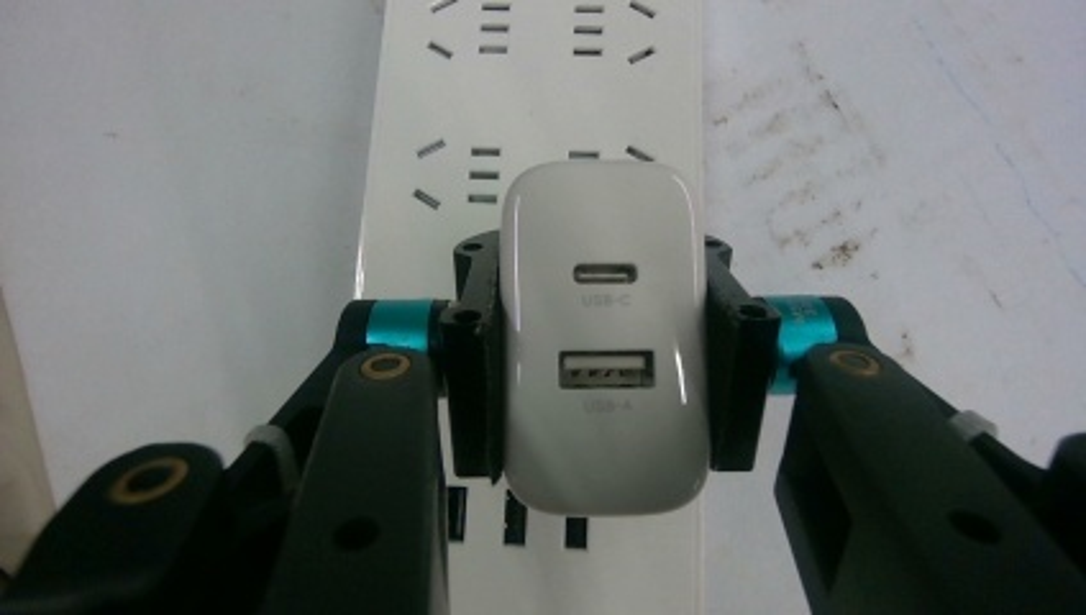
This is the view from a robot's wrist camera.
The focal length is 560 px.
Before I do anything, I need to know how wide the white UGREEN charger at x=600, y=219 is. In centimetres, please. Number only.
3.2
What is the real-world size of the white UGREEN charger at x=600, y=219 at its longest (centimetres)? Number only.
5.8
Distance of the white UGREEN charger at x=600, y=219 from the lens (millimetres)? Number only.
94
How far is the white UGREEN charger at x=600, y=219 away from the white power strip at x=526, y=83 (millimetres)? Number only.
70
